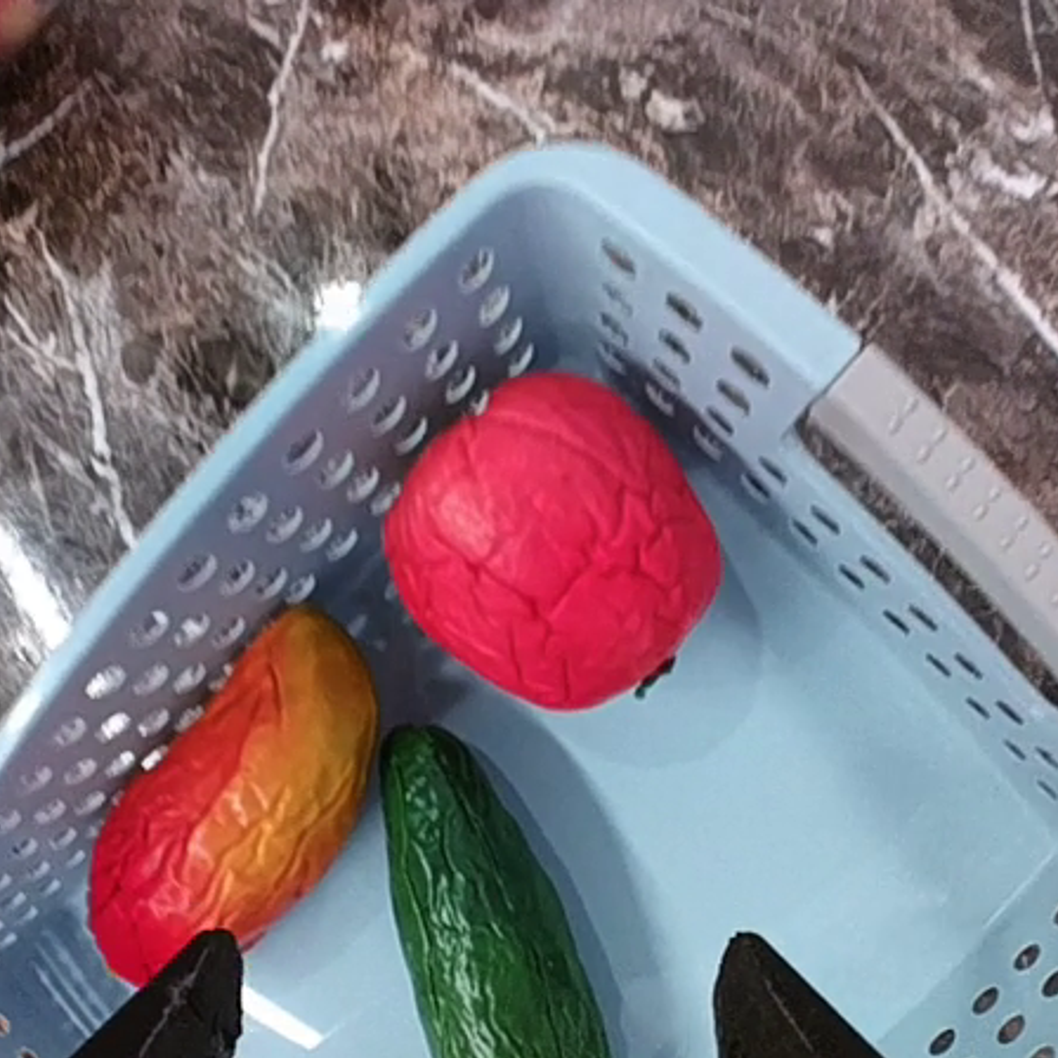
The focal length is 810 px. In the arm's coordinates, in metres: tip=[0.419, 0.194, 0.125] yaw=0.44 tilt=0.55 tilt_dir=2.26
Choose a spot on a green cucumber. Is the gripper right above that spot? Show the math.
Green cucumber: pixel (511, 1016)
Going straight down, the gripper lands at: (542, 812)
Gap right in the image ≈ -0.004 m
Gap up in the image ≈ -0.041 m
Image right, in the arm's axes = (cos(yaw), sin(yaw)) = (cos(0.44), sin(0.44)) = (0.905, 0.426)
Image up, in the arm's axes = (-sin(yaw), cos(yaw)) = (-0.426, 0.905)
Move = gap right × image right + gap up × image up = -0.004 × (0.905, 0.426) + (-0.041) × (-0.426, 0.905) = (0.014, -0.039) m
Target = tip + move = (0.419, 0.194) + (0.014, -0.039) = (0.433, 0.155) m
Length of the move = √(0.014² + (-0.039)²) = 0.041 m
Lined up (within 0.02 m)? 0.041 ≥ 0.02, so no
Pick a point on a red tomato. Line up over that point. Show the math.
Red tomato: pixel (553, 544)
Going straight down, the gripper lands at: (542, 812)
Gap right in the image ≈ 0.007 m
Gap up in the image ≈ 0.060 m
Image right, in the arm's axes = (cos(yaw), sin(yaw)) = (cos(0.44), sin(0.44)) = (0.905, 0.426)
Image up, in the arm's axes = (-sin(yaw), cos(yaw)) = (-0.426, 0.905)
Move = gap right × image right + gap up × image up = 0.007 × (0.905, 0.426) + 0.060 × (-0.426, 0.905) = (-0.019, 0.057) m
Target = tip + move = (0.419, 0.194) + (-0.019, 0.057) = (0.400, 0.251) m
Length of the move = √((-0.019)² + 0.057²) = 0.060 m
Lined up before the move (within 0.02 m)? 0.060 ≥ 0.02, so no
